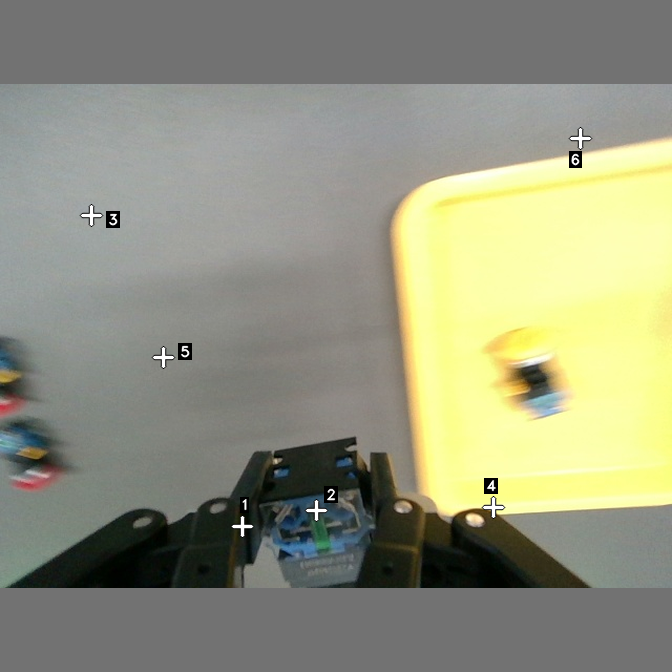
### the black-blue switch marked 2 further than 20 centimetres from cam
no

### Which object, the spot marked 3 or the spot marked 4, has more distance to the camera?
spot marked 4

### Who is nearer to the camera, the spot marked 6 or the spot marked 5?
spot marked 6

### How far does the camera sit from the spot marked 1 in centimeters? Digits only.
12.0

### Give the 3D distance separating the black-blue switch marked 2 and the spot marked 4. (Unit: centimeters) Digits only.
35.6

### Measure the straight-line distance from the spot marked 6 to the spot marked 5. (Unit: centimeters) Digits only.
40.5

